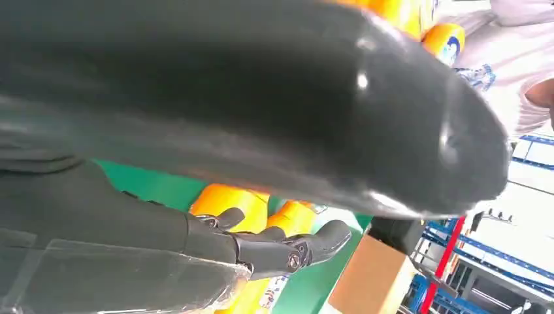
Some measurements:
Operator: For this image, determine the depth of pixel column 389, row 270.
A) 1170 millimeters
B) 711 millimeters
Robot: B
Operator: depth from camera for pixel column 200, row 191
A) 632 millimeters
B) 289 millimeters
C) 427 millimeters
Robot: B
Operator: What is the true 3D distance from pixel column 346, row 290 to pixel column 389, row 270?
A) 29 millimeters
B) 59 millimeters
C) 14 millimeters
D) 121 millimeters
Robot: D
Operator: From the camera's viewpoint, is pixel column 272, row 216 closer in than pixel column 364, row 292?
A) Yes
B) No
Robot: A
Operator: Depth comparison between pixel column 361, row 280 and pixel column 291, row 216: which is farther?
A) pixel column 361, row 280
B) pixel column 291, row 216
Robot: A
